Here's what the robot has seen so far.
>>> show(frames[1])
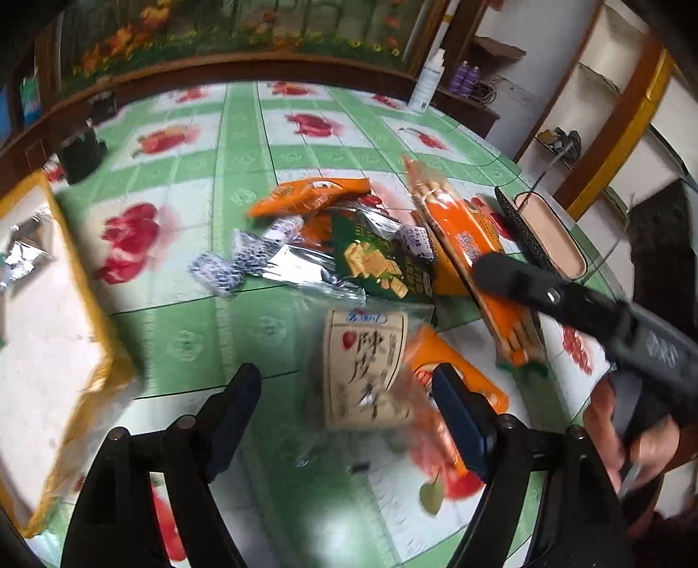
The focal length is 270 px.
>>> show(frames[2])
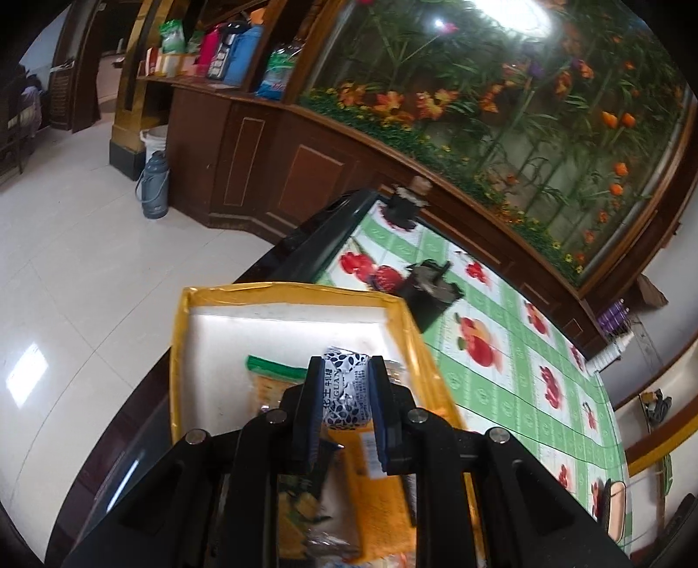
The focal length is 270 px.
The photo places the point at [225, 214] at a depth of 132.0 centimetres.
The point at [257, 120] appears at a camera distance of 97.4 centimetres.
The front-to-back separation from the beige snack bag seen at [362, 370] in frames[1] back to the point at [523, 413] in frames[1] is 3.0 centimetres.
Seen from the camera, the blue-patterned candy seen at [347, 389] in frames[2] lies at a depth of 11.5 centimetres.
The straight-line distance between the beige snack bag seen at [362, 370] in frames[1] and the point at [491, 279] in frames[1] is 7.8 centimetres.
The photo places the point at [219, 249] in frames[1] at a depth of 17.8 centimetres.
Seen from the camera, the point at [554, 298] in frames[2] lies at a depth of 114.7 centimetres.
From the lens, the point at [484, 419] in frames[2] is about 24.9 centimetres away.
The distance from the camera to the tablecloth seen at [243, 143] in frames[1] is 26.3 centimetres.
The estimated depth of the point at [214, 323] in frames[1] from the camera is 14.9 centimetres.
